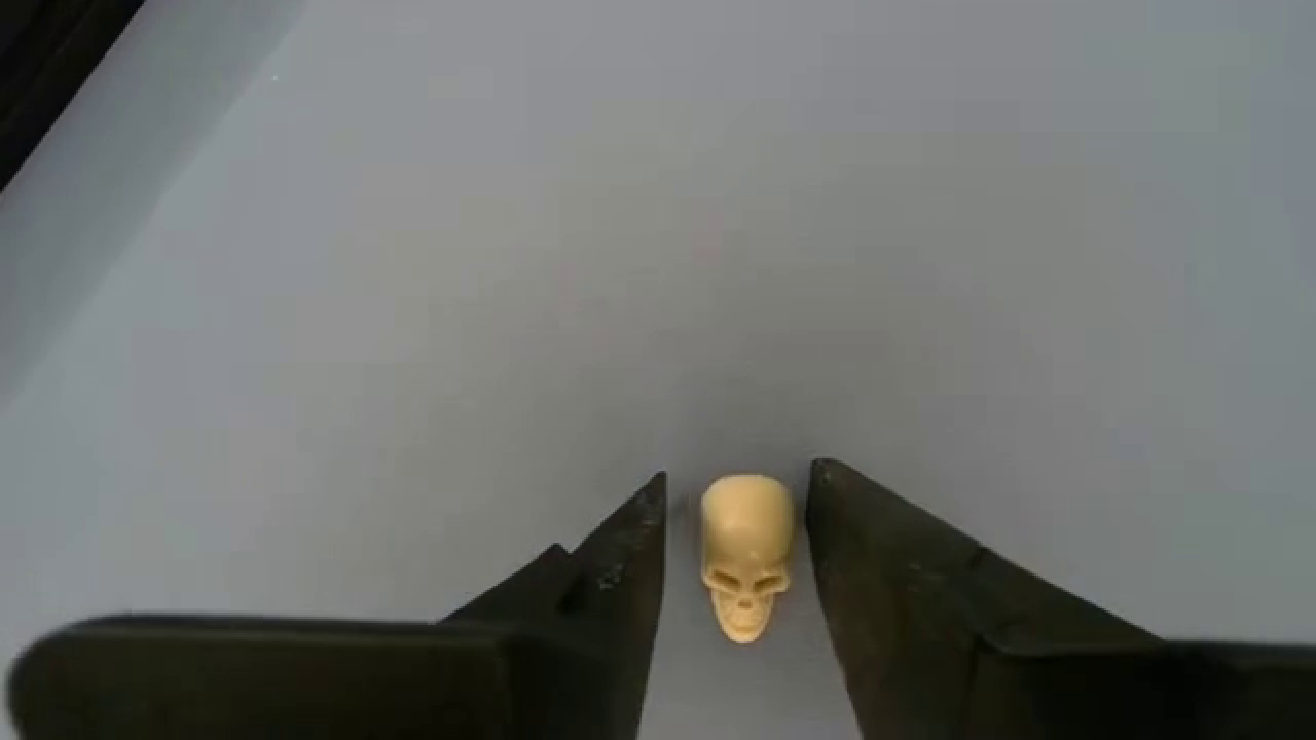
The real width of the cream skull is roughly 1.2 cm.
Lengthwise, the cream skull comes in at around 2.5 cm.
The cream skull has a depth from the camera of 9.3 cm.
